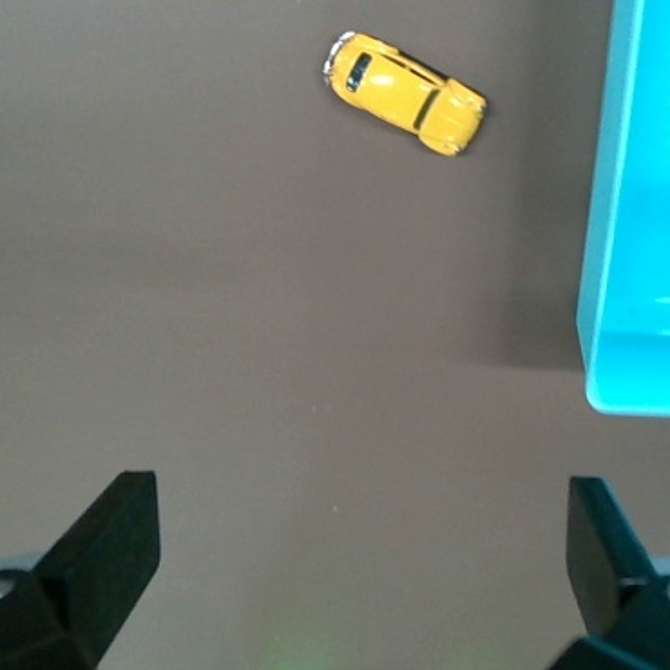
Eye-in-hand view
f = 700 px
Physically, the yellow beetle car at [384, 82] is about one hundred ten millimetres in length.
To grasp the yellow beetle car at [384, 82], the gripper must open about forty-four millimetres.
